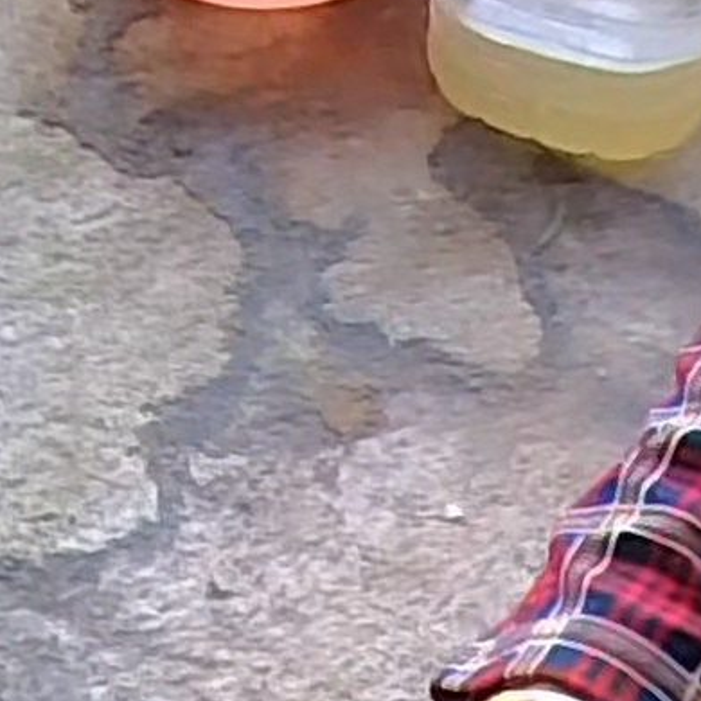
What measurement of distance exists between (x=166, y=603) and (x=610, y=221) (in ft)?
1.418

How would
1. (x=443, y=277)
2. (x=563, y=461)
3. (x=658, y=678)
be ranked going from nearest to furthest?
(x=658, y=678), (x=563, y=461), (x=443, y=277)

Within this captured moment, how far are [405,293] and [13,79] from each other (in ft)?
1.261

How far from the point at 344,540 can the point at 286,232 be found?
26.1 cm

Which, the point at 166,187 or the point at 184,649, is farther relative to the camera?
the point at 166,187

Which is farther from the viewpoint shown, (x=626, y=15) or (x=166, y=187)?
(x=166, y=187)

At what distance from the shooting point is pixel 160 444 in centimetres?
88.0

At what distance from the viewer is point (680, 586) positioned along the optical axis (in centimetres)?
31.1

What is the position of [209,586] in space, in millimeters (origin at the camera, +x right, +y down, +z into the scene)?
(-85, 143, 820)

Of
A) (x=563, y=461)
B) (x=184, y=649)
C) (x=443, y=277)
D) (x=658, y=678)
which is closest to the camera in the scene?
(x=658, y=678)

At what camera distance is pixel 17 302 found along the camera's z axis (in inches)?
37.44

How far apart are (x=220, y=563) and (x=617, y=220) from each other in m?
0.396

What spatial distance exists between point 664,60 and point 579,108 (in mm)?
73

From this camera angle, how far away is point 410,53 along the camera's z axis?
1.129 m

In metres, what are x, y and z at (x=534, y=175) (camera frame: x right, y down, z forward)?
(0.143, -0.136, 1.016)

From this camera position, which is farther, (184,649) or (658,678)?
(184,649)

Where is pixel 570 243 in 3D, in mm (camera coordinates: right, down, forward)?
(164, -80, 981)

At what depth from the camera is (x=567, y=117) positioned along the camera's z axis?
0.999m

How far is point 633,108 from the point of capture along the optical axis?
99.2 cm

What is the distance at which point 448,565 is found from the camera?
2.729 feet

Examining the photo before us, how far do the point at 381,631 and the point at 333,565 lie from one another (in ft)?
0.173

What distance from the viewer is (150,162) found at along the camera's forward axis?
3.380 feet

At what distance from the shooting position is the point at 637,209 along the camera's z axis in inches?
39.19
